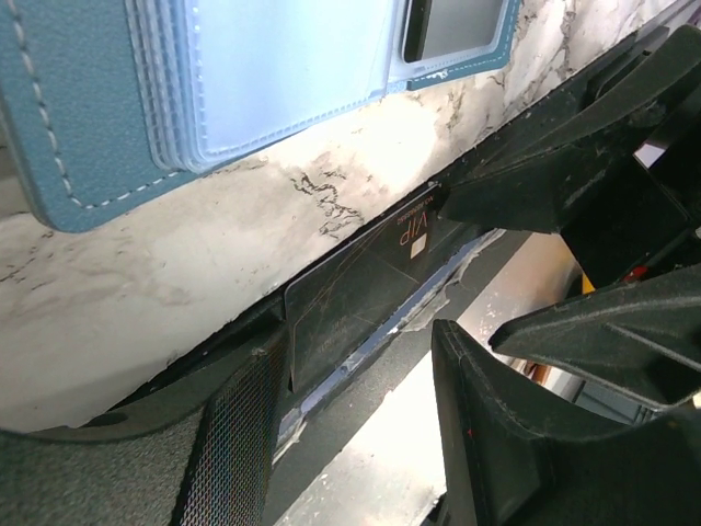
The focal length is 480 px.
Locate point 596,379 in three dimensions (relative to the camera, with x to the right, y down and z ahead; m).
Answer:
(0.088, 0.042, 0.162)

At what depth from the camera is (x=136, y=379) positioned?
0.360 ft

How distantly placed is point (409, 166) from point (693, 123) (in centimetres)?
12.9

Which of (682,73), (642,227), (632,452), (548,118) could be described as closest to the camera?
(632,452)

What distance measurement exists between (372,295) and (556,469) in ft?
0.468

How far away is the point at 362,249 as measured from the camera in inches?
6.48

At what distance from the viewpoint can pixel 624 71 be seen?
0.333 metres

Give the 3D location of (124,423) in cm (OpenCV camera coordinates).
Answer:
(-3.3, 2.4, 7.1)

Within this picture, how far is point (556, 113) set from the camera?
0.916 feet

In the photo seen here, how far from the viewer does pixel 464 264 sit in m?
0.251

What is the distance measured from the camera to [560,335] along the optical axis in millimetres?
148

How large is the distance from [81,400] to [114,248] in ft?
0.114

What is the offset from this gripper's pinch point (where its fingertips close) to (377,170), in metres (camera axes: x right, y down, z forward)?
(0.005, -0.049, 0.000)

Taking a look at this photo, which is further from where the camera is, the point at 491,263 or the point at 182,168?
the point at 491,263

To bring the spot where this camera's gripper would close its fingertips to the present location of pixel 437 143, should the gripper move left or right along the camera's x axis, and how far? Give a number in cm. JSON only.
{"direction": "right", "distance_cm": 2.9}

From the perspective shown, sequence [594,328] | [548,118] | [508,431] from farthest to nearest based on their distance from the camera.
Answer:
1. [548,118]
2. [594,328]
3. [508,431]

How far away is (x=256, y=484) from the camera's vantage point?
0.346 feet

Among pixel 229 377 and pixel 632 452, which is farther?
pixel 229 377

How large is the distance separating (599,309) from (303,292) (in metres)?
0.092

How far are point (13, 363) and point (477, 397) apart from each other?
81 mm

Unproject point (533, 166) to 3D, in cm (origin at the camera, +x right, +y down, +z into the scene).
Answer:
(7.5, -4.0, 18.9)

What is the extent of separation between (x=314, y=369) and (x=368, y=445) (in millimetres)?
115

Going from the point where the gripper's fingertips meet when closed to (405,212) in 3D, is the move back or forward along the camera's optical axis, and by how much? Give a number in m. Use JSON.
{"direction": "forward", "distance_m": 0.029}

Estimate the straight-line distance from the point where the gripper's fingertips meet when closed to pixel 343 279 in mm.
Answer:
22

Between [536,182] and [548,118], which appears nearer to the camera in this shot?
[536,182]

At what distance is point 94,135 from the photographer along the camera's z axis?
6.2 cm

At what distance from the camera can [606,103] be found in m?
0.189
